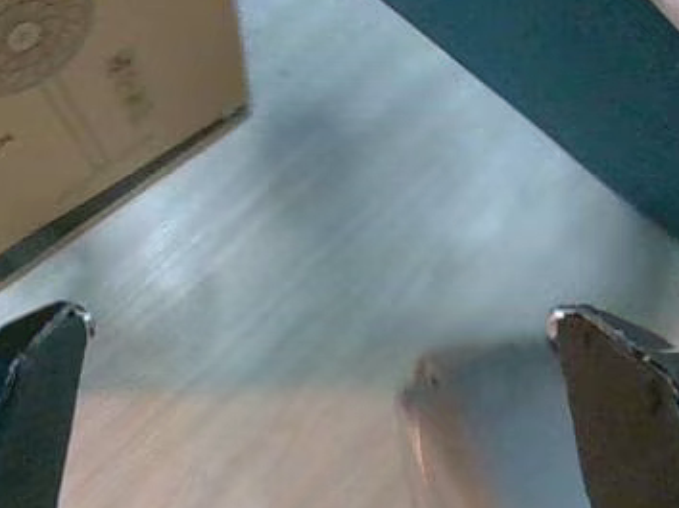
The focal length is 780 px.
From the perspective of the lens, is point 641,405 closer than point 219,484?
Yes

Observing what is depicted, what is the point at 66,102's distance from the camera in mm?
427

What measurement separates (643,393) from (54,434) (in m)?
0.069

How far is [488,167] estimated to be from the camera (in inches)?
25.20

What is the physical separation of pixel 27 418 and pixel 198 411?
1.598 feet

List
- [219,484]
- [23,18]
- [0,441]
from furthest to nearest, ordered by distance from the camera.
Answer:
1. [219,484]
2. [23,18]
3. [0,441]

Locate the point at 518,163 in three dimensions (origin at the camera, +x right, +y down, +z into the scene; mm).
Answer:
(143, -73, 643)

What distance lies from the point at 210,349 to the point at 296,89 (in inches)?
9.37

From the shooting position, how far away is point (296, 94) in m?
0.662

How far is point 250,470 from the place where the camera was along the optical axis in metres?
0.543

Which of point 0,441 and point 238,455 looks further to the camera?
point 238,455

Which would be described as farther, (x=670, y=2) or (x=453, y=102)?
(x=453, y=102)

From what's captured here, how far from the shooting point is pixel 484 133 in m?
0.654

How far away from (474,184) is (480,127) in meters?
0.055

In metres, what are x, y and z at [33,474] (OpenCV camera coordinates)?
(-0.034, 0.024, 0.083)

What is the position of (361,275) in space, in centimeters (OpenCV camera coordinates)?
(1.6, 1.6, 59.8)

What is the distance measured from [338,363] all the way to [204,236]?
14.4 centimetres

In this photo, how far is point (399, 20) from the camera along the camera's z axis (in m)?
0.700

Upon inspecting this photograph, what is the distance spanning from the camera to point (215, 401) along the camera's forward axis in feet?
1.830

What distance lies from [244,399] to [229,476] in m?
0.054

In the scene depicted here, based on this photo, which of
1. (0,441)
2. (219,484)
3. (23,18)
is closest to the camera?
(0,441)

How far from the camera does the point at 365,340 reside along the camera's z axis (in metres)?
0.579

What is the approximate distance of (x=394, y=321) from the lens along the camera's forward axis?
1.920 ft
